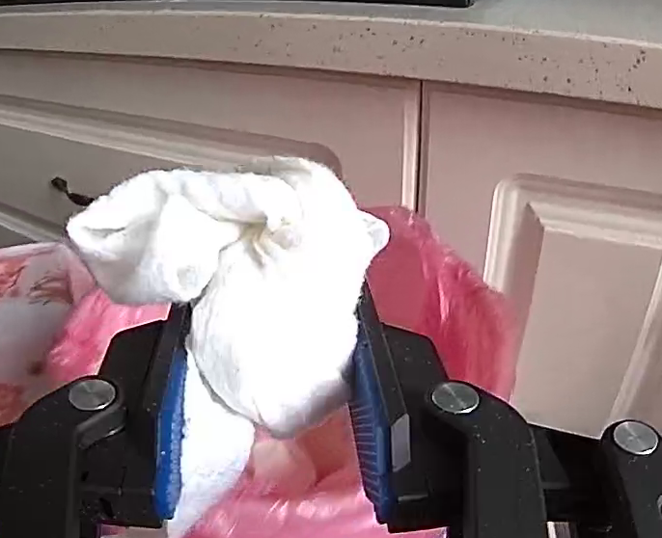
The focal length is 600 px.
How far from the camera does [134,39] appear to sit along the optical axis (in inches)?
17.96

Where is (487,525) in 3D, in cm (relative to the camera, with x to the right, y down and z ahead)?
(1.8, 2.9, 6.1)

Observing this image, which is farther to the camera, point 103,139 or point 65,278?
point 103,139

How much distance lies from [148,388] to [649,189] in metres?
0.38

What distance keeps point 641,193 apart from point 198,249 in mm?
365

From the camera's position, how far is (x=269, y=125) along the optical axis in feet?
1.55

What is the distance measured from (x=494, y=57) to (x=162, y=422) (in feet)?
1.07

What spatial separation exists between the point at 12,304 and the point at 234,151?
231 mm

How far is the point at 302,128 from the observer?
0.46 meters

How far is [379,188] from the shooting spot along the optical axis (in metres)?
0.46

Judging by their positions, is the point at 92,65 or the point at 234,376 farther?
the point at 92,65

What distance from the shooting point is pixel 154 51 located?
452 millimetres

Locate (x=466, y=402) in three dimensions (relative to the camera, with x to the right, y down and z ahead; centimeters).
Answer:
(1.9, 1.9, 8.1)

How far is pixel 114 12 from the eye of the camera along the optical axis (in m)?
0.45

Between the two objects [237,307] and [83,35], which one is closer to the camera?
[237,307]

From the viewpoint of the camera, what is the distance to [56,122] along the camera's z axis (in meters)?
0.60

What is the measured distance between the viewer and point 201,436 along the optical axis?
9.7cm
